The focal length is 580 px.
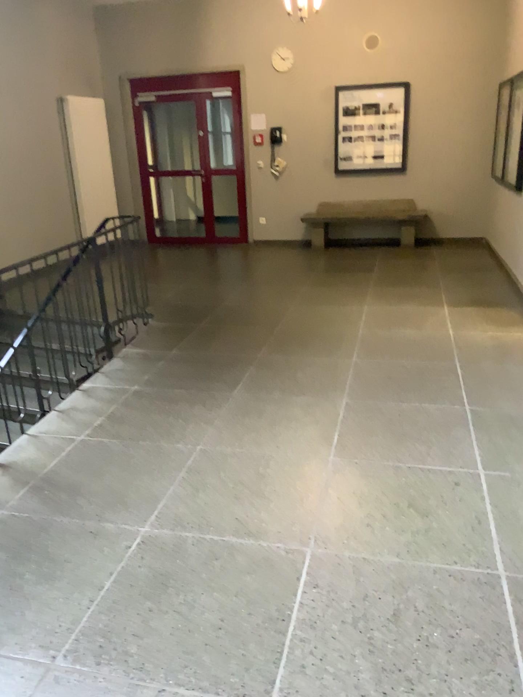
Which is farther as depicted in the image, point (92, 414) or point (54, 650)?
point (92, 414)

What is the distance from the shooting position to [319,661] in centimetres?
175

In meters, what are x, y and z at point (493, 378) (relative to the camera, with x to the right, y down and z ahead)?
(1.44, 0.23, 3.58)

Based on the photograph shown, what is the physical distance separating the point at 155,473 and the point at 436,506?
1.29m

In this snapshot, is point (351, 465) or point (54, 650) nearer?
point (54, 650)

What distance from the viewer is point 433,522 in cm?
231

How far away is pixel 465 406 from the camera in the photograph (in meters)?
3.27

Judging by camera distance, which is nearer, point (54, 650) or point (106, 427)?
point (54, 650)

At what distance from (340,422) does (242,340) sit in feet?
4.87

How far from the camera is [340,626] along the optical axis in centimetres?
185

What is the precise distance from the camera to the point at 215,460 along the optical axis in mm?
2863

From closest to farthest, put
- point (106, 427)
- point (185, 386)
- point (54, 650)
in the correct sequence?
point (54, 650) → point (106, 427) → point (185, 386)

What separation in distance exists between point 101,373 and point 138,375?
295 mm

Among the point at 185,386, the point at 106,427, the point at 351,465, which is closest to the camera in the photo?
the point at 351,465

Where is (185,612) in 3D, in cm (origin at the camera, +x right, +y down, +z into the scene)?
(-25, 91, 193)

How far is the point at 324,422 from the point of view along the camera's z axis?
3.18 m

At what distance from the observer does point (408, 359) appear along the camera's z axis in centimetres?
396

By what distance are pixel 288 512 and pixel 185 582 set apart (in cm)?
56

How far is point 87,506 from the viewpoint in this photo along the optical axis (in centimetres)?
253

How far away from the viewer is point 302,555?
2.17 meters

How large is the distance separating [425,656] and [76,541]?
4.47 ft

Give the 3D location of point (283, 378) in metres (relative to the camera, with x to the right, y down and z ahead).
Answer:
(0.15, 0.25, 3.76)

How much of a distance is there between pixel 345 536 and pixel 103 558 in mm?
938
